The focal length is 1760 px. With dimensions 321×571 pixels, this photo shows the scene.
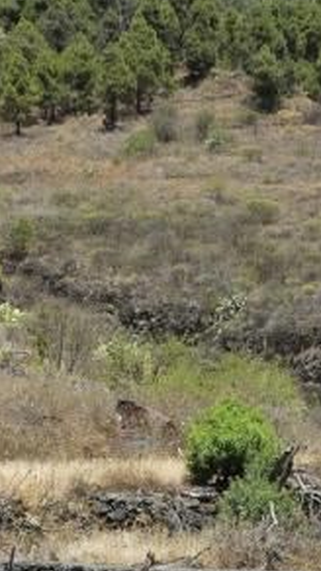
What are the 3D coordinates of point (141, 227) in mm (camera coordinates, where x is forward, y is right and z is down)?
(54652, -573, -1770)

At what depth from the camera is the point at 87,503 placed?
2754 centimetres

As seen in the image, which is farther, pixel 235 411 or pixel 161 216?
pixel 161 216

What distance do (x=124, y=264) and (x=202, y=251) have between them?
239 centimetres

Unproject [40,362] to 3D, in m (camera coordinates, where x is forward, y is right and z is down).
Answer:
(39.50, -2.70, 1.73)

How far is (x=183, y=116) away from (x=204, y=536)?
159ft

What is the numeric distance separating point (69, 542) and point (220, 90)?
55.8 meters

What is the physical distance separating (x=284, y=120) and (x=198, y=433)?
151 feet

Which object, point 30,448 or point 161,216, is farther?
point 161,216

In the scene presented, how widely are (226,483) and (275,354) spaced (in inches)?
680

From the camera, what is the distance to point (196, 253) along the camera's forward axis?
52.0 metres

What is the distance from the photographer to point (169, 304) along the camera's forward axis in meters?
48.9

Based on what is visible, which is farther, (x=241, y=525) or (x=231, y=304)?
(x=231, y=304)

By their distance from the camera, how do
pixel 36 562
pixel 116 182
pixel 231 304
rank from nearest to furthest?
pixel 36 562 → pixel 231 304 → pixel 116 182

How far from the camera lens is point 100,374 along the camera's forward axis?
128ft

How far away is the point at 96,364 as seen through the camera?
39730mm

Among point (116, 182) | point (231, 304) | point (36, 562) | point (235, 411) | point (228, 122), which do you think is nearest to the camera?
point (36, 562)

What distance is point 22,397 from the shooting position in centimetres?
3317

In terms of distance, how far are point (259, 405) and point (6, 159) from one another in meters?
33.1

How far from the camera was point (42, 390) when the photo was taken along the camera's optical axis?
1326 inches

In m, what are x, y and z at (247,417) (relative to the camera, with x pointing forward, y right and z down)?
(28.57, 1.42, 2.14)

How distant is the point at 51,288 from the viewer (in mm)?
50335

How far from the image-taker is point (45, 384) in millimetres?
34443
